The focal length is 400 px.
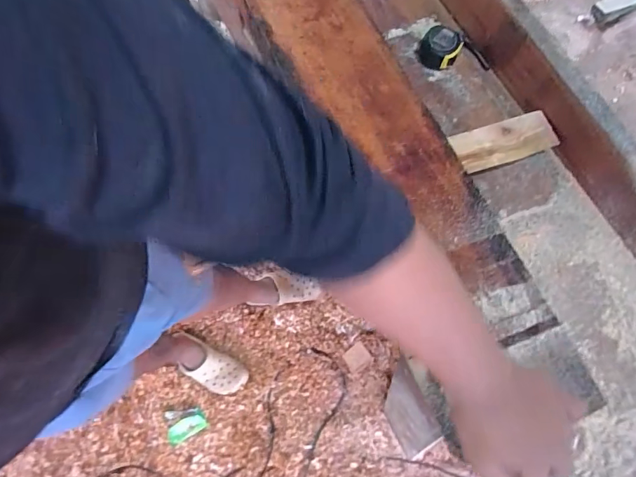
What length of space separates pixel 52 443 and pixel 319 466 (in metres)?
0.81

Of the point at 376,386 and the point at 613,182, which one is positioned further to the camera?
the point at 376,386

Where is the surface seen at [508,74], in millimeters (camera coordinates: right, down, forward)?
(325, -280, 683)

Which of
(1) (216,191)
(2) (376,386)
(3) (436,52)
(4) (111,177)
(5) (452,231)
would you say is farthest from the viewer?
(2) (376,386)

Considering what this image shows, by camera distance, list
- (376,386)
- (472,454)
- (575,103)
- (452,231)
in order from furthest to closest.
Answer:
(376,386)
(575,103)
(452,231)
(472,454)

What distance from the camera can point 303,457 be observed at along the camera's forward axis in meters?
1.19

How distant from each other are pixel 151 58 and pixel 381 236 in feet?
0.50

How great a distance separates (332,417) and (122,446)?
0.64 meters

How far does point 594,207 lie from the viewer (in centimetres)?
63.3

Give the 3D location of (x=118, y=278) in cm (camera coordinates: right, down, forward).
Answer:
(-21.9, 4.4, 44.0)

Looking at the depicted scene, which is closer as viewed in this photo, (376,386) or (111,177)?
(111,177)

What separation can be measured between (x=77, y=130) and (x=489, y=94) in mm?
710

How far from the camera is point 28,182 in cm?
13.3

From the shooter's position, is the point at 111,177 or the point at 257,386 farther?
the point at 257,386

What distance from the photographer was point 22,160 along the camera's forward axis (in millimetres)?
127

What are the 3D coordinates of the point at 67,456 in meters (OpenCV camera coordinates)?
(-0.757, 0.658, 1.209)

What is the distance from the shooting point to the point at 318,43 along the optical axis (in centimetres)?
60.0

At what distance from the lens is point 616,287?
0.60 meters

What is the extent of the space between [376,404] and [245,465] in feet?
1.40

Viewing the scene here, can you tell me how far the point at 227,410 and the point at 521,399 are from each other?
104.7cm

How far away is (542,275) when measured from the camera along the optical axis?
603mm

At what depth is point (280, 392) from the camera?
4.034ft

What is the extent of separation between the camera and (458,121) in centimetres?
67.5
